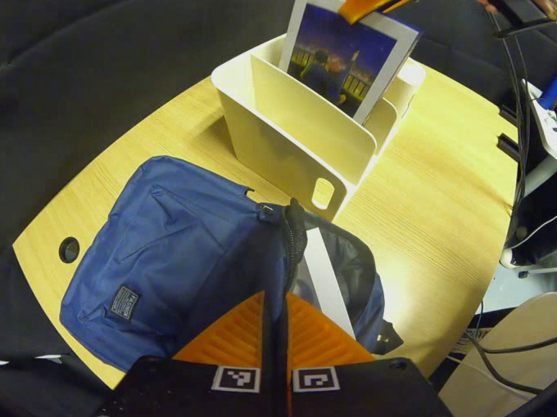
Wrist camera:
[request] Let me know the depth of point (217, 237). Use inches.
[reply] about 13.0 in
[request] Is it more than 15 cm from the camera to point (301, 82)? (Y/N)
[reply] Y
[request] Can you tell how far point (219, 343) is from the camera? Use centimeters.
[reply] about 9.2 cm
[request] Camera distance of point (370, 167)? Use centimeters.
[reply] about 46.9 cm
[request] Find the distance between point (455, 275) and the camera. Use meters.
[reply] about 0.379 m
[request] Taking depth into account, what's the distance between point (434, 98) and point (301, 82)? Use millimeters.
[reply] about 473 mm
